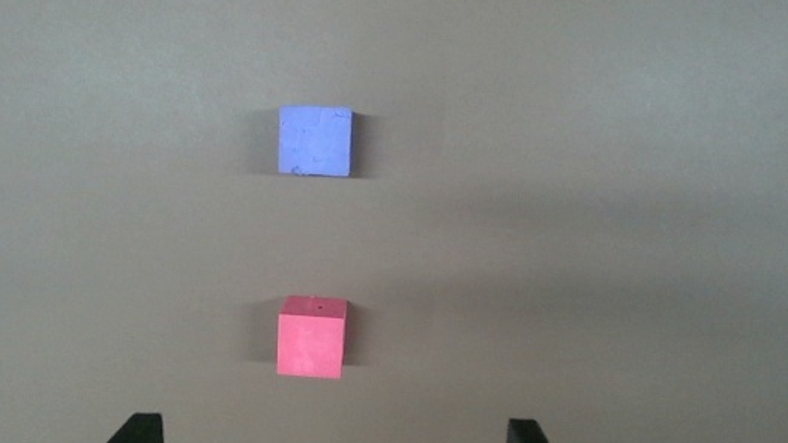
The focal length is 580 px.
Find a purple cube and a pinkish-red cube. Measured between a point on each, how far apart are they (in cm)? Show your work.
Purple cube: at (315, 141), depth ≈ 50.7 cm
Pinkish-red cube: at (311, 338), depth ≈ 53.6 cm
Gap in the image plane ≈ 17.7 cm
Depth gap = 53.6 − 50.7 = 2.9 cm
Total distance = √(gap in the image plane² + depth gap²) = √(17.7² + 2.9²) = 17.9 cm
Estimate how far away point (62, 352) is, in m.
0.597
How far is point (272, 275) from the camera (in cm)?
58.5
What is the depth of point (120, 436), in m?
0.136
